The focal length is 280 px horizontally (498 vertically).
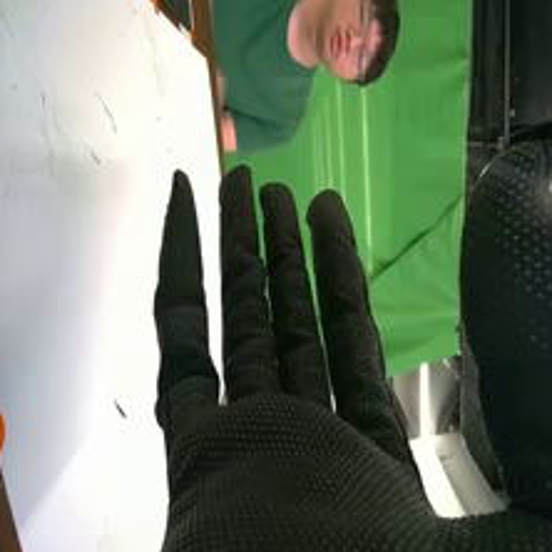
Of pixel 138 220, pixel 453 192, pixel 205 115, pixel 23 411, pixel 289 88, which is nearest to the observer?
pixel 23 411

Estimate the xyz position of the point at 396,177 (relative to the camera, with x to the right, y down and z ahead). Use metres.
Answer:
(0.596, -0.273, 1.374)

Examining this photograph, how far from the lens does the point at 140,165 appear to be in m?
0.25

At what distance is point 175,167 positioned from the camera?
1.056 ft

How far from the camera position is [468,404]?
2.80m

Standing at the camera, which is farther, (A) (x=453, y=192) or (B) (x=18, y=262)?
(A) (x=453, y=192)

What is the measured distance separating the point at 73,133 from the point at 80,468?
113 mm

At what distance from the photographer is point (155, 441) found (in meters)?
0.24

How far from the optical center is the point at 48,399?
0.473ft

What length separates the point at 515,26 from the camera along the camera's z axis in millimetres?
2049

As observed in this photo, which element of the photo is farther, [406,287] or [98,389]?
[406,287]

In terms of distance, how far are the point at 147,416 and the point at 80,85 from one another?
0.480 ft

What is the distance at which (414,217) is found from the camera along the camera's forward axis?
1.40 m

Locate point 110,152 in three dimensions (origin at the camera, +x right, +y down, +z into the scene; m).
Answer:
(-0.122, -0.051, 0.207)

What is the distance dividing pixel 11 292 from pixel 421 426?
354.5 centimetres

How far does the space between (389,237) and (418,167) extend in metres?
0.24

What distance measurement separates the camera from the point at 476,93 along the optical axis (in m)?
2.26

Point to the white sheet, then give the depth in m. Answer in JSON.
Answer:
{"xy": [73, 247], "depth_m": 0.167}
